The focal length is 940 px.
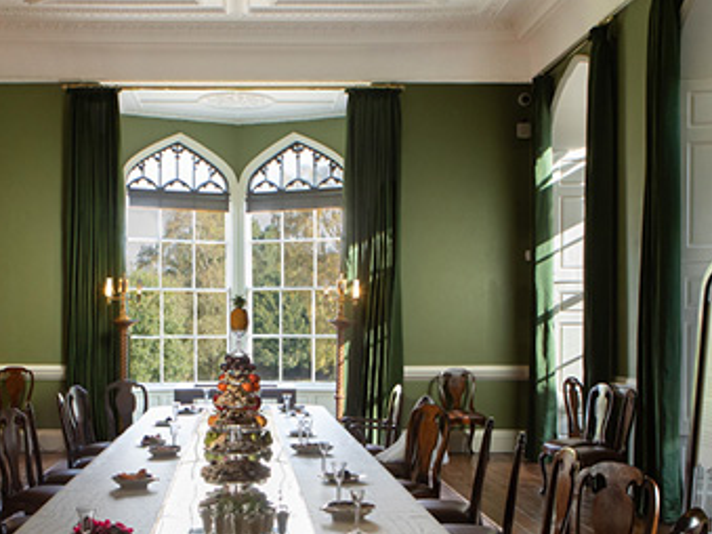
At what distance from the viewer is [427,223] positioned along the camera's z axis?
10724mm

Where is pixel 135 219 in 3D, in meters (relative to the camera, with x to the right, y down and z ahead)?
(-3.03, -0.65, 12.71)

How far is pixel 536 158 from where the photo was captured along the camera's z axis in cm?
1045

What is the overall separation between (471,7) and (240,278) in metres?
4.98

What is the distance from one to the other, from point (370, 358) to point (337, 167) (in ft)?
11.2

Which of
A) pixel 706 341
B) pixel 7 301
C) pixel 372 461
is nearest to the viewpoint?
pixel 372 461

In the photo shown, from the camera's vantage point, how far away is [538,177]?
407 inches

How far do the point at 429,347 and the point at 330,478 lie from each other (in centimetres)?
664

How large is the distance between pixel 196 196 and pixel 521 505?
696 centimetres

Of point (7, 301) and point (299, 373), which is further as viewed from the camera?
point (299, 373)

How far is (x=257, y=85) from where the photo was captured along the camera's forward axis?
10.5m

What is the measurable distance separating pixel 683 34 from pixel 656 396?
265cm

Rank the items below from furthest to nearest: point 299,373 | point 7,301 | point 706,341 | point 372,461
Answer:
point 299,373 > point 7,301 > point 706,341 > point 372,461

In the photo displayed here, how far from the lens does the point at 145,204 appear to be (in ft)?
41.4

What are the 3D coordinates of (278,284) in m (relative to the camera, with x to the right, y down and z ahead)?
(-1.09, 0.25, 13.03)

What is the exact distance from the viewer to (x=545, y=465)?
7.93 m

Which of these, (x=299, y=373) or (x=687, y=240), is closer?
(x=687, y=240)

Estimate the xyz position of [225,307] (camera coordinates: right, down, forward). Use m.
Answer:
(-1.80, 0.57, 12.93)

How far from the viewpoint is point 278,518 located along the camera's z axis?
2901 mm

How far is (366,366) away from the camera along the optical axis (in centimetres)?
1052

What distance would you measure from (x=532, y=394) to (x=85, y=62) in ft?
19.8

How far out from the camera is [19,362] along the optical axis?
32.9 ft

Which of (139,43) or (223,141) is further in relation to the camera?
(223,141)
